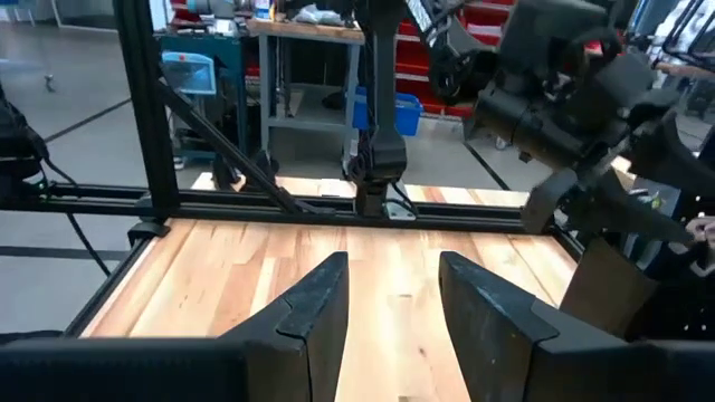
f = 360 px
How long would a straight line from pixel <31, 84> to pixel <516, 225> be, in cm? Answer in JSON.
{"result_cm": 505.7}
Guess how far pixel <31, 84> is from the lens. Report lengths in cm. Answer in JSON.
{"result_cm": 379.9}
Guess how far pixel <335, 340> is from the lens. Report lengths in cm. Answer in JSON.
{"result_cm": 8.5}
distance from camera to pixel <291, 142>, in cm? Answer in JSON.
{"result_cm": 306.3}
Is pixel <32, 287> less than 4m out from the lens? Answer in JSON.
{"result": true}
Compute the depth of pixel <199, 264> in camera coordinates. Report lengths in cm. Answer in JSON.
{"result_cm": 54.0}
